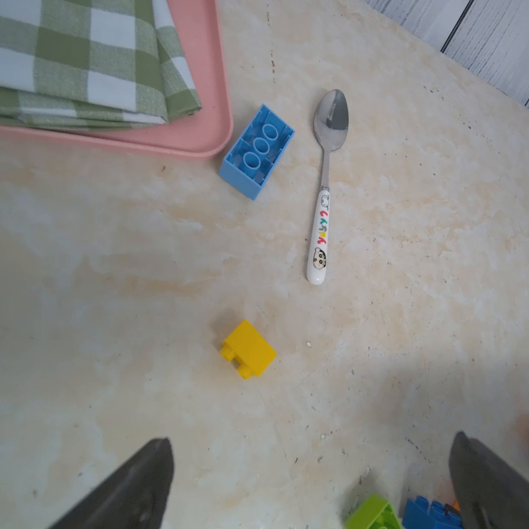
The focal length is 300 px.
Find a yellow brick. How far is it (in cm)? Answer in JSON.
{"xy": [248, 349], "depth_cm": 19.5}
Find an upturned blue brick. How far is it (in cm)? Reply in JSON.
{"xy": [258, 152], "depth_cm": 22.1}
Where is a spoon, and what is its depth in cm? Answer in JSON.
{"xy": [324, 192], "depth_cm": 26.5}
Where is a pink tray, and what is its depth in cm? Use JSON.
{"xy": [156, 143], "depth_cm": 20.7}
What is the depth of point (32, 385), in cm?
15.2
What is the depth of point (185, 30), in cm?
23.8
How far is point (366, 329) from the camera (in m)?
0.263
